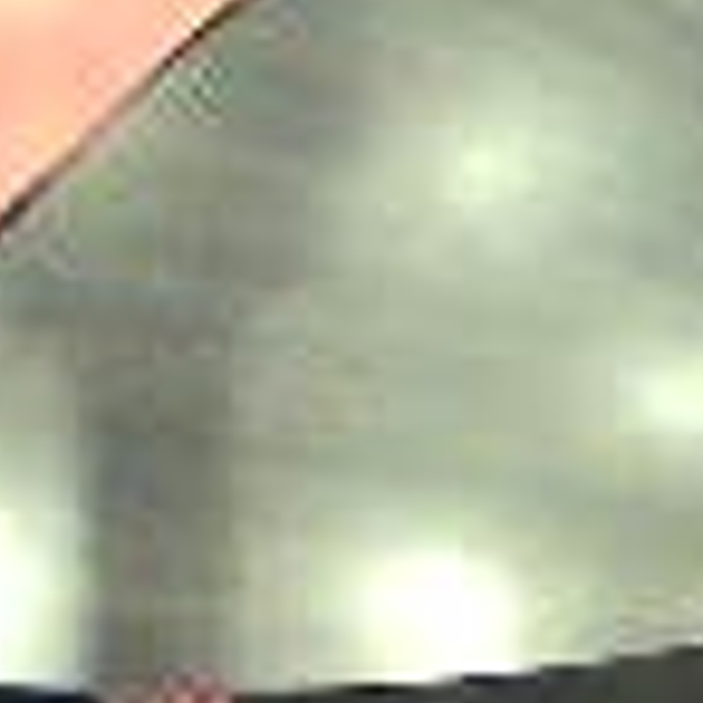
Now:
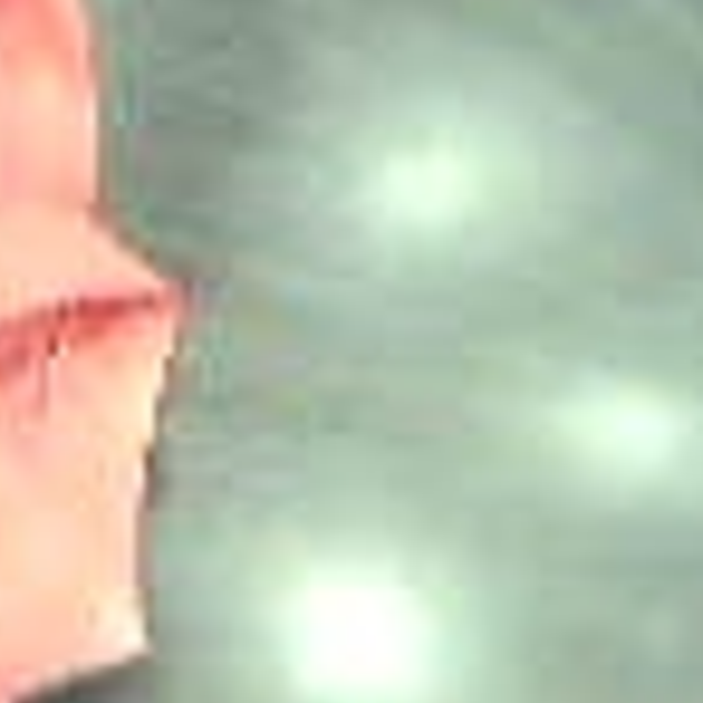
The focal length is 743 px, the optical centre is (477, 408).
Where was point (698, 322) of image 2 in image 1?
[684, 218]
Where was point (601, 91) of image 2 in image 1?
[580, 30]
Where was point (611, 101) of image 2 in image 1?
[589, 37]
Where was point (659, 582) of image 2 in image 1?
[666, 445]
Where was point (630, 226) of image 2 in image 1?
[613, 137]
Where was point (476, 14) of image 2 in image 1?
out of view
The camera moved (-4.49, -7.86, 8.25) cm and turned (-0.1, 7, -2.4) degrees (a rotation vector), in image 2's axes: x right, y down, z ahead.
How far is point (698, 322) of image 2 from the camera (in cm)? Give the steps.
In image 1: (684, 218)
Lens distortion: too large to triangulate
Depth by eye ≈ 43.8 cm
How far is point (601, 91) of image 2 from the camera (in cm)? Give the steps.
In image 1: (580, 30)
Lens distortion: too large to triangulate
Depth by eye ≈ 37.8 cm
